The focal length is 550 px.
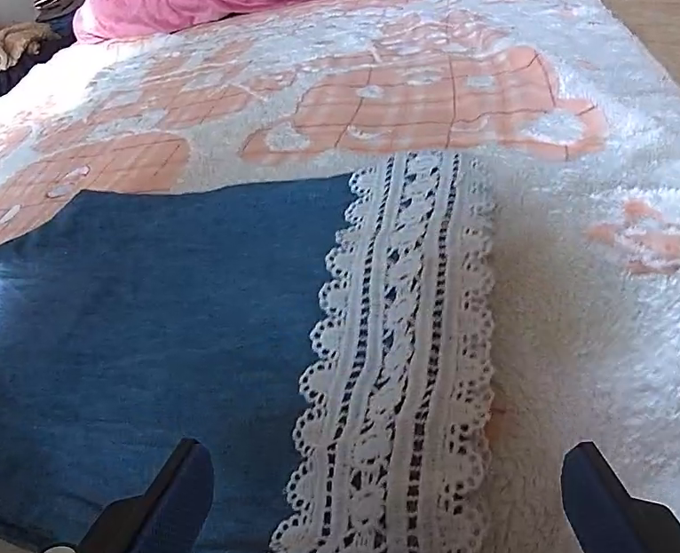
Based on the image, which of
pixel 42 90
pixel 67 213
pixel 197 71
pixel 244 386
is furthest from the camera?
pixel 42 90

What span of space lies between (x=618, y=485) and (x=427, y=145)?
0.921 ft

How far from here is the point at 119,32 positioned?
98.6 centimetres

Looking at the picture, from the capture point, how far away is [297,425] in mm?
186

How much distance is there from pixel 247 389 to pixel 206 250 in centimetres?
10.2

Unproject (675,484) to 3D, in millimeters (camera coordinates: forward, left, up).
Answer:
(134, -102, -63)

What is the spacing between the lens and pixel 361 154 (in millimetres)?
346

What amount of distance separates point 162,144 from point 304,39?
257 millimetres

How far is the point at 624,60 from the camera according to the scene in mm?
389

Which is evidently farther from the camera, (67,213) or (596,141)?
(67,213)

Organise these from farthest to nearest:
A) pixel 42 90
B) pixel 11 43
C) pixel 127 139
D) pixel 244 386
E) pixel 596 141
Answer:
pixel 11 43, pixel 42 90, pixel 127 139, pixel 596 141, pixel 244 386

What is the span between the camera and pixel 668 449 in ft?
0.470

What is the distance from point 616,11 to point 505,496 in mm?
594

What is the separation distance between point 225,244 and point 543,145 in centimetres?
19.5

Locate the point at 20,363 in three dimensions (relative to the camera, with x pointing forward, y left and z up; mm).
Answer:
(256, 174, -44)

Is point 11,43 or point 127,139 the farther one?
point 11,43

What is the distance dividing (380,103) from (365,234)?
206 millimetres

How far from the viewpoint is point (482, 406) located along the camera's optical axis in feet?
0.530

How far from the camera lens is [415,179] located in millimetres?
256

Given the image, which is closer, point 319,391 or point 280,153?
point 319,391

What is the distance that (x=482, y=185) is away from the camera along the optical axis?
0.244 metres

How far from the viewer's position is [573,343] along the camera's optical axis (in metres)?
0.183

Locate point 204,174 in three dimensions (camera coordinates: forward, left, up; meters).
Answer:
(0.384, 0.099, 0.074)
